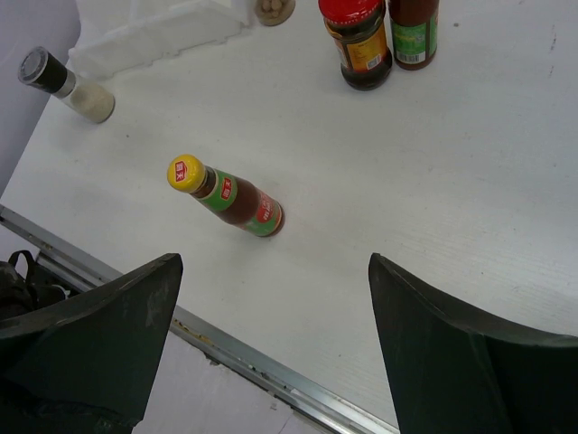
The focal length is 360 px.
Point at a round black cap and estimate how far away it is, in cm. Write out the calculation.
Position in the image: (41, 71)
Edges: (34, 86), (53, 57)
Size in the image = √((53 - 34)² + (86 - 57)²) = 35 px
True size ≈ 5.2 cm
Distance from the camera = focal length × true size / size in the image = 360 × 5.2 / 35 = 53.5 cm
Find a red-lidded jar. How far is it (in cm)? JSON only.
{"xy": [354, 22], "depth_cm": 35.5}
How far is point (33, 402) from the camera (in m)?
0.065
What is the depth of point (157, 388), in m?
0.477
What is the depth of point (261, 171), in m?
0.501
